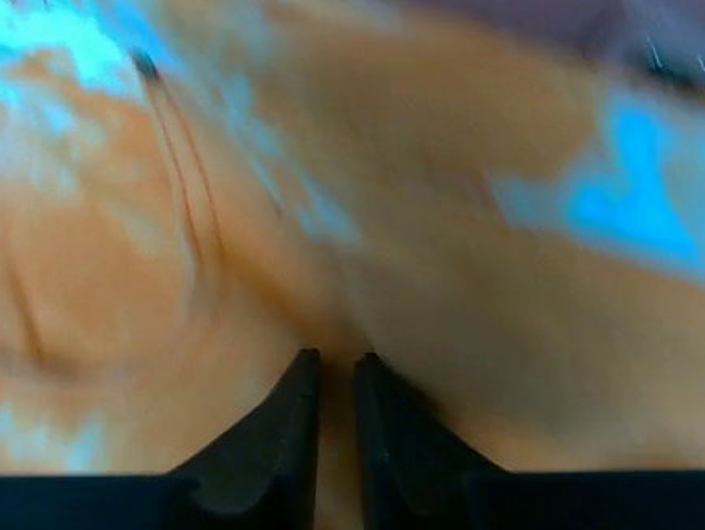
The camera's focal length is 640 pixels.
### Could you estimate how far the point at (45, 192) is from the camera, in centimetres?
Maybe 17.2 cm.

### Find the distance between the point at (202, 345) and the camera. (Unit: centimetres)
I'd estimate 15.7 cm.

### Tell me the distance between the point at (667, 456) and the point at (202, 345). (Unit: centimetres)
~10.8 cm

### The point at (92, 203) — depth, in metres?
I'd say 0.168 m.

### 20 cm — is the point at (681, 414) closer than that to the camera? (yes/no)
Yes

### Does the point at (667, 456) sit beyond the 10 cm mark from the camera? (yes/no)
Yes

